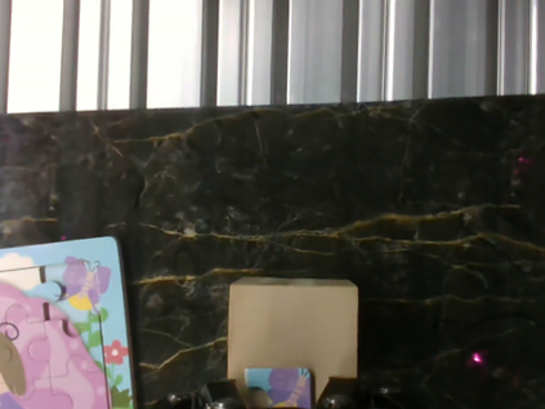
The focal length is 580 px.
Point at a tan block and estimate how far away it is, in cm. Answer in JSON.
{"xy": [294, 315], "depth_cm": 25.9}
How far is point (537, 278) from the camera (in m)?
0.316
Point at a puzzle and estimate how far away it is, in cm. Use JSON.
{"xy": [5, 373], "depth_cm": 31.8}
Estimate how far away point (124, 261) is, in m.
0.323
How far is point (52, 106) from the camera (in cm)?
32.9
